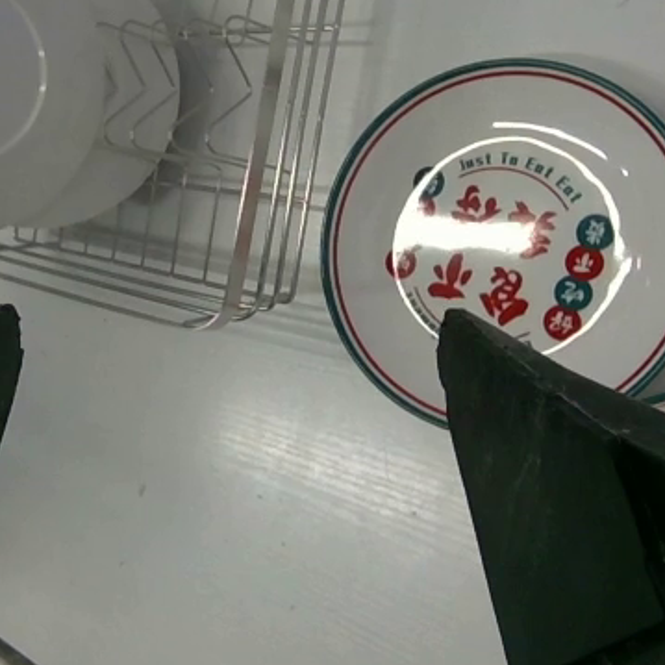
Project the fingertip-to-plate at (519, 195) vector onto the approach axis: how long is it? Measure in m. Digits only.
Answer:
0.189
hmm, the plate at (519, 195)... left of my hand or right?
Answer:
right
